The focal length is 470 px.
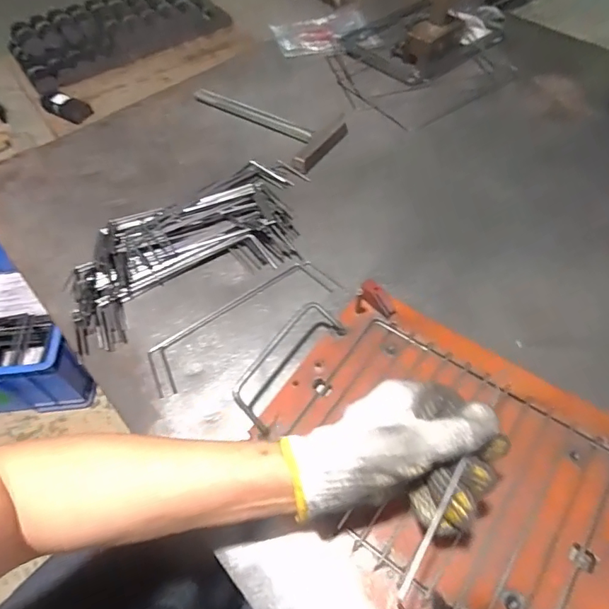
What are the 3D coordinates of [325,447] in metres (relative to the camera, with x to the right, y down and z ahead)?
(0.014, 0.092, 0.305)

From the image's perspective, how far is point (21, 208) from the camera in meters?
0.641

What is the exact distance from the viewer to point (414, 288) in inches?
20.71

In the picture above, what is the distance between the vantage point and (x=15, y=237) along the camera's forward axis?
59.5 cm

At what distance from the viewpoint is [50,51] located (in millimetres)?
1954

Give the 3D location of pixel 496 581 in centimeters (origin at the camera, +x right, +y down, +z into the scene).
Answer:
(14.4, 20.7, 35.7)

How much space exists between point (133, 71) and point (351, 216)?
179.3 cm

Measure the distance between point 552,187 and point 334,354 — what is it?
14.78 inches

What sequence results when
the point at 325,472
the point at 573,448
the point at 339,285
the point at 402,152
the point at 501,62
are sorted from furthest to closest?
the point at 501,62 > the point at 402,152 > the point at 339,285 > the point at 573,448 > the point at 325,472

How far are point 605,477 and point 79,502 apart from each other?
15.77 inches

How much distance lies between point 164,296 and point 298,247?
0.169 meters

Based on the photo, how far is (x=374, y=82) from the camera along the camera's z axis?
762mm

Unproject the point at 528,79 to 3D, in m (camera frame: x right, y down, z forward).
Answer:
(0.366, -0.367, 0.759)

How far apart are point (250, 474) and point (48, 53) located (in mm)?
2255

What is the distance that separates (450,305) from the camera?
509 millimetres

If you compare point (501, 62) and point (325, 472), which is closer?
point (325, 472)

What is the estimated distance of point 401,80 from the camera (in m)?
0.763

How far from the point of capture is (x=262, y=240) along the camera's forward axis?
565mm

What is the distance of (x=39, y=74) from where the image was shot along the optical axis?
1919 millimetres

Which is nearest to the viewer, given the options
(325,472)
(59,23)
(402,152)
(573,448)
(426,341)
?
(325,472)

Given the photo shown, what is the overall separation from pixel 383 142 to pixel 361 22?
1.109ft

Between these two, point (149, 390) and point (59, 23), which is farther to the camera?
point (59, 23)

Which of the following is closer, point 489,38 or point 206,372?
point 206,372
